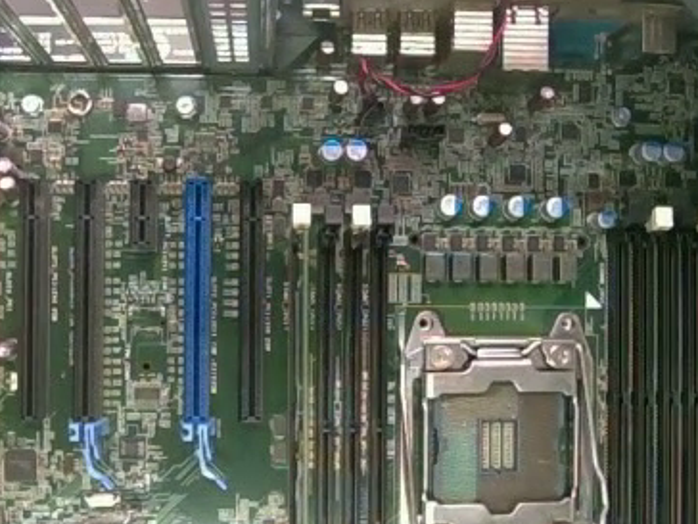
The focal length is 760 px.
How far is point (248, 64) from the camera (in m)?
0.280
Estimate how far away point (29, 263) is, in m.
0.278
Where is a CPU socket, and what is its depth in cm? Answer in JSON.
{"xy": [499, 476], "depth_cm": 29.1}
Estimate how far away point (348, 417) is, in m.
0.290
